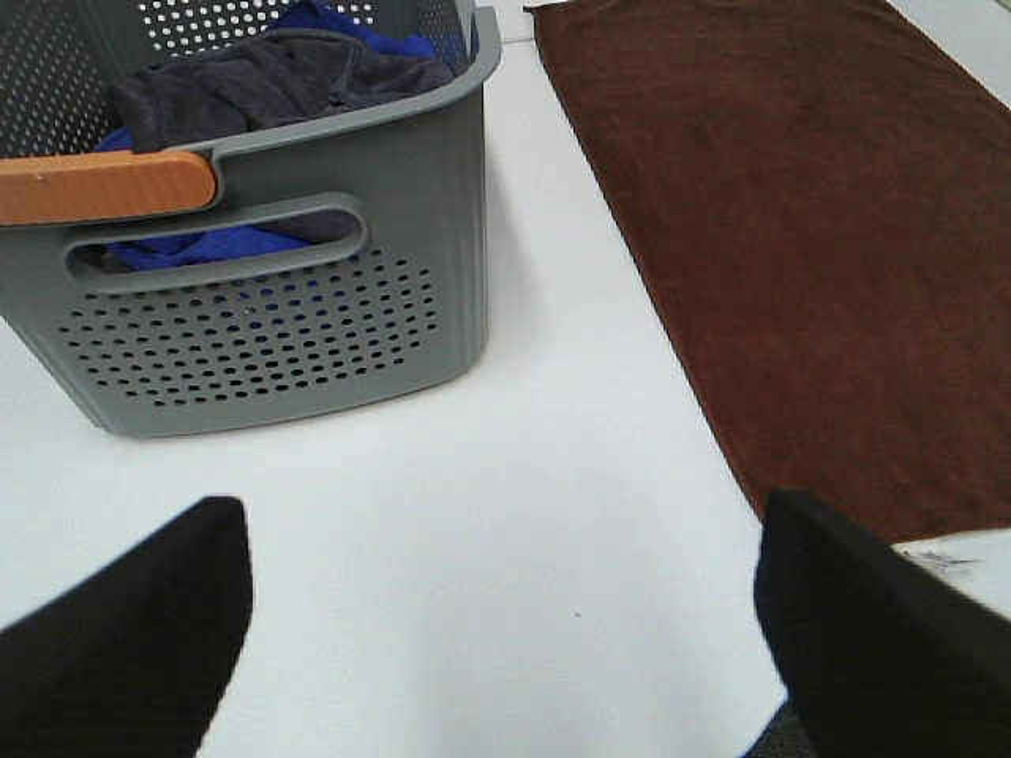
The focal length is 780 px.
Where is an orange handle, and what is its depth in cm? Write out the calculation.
Position in the image: (92, 185)
Edges: (104, 153), (109, 218)
Size in pixels = sqrt((109 - 104)^2 + (218 - 153)^2) = 65 px
Actual size ≈ 2.4 cm
Depth = focal length * actual size / size in pixels = 780 * 2.4 / 65 = 28.8 cm
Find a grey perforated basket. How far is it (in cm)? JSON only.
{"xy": [370, 316], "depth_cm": 38.6}
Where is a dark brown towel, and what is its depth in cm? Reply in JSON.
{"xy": [801, 166], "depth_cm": 57.8}
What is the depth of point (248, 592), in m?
0.120
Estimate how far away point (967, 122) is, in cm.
60.7
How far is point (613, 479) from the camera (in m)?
0.411
